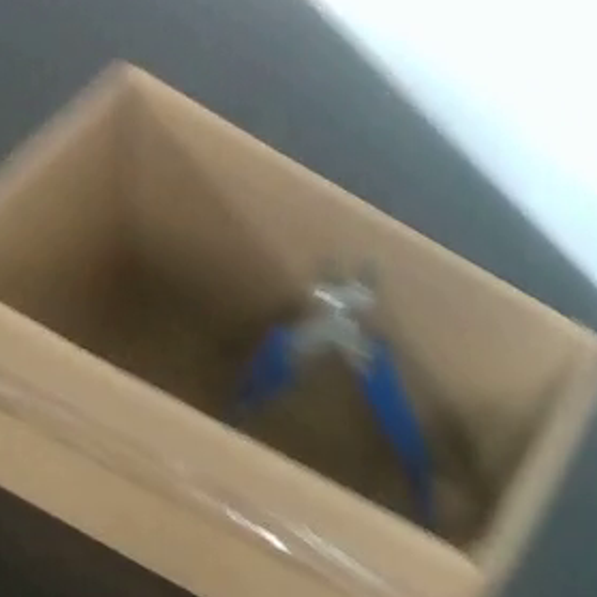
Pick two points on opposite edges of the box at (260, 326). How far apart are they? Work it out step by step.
Real size ≈ 15.7 cm
Opposite edges: (127, 554), (340, 190)
Apparent size = √((340 - 127)² + (554 - 190)²) = 422 px
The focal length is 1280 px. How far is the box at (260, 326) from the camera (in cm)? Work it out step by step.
Depth = focal length · real size / apparent size = 1280 · 15.7 / 422 = 47.6 cm
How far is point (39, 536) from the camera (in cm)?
49.5
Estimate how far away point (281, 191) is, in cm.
43.9
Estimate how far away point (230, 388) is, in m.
0.539
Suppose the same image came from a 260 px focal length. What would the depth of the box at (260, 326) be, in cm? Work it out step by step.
Depth = focal length · real size / apparent size = 260 · 15.7 / 422 = 9.7 cm
